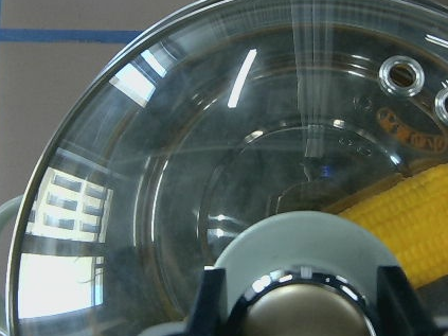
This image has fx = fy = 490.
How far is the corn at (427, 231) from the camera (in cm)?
22.6
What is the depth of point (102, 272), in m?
0.24
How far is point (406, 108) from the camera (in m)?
0.26
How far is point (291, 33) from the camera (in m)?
0.24
